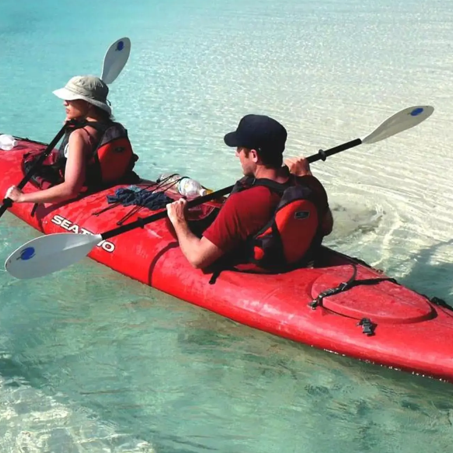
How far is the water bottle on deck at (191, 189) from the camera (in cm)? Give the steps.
Edge pixels: (179, 179), (202, 196)
Physical span: about 17.8 cm
Span in pixels = sqrt((202 - 179)^2 + (196 - 179)^2) = 29 px
Focal length: about 890 px
Distance = focal length * physical span / span in pixels = 890 * 17.8 / 29 = 546.3 cm
